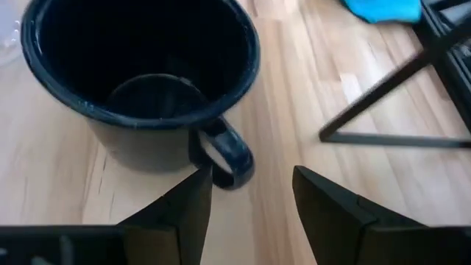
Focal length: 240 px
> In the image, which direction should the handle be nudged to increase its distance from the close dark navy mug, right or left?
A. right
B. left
A
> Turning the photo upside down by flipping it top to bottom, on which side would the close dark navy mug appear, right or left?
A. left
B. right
A
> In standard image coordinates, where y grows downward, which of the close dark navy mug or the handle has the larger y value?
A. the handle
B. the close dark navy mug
A
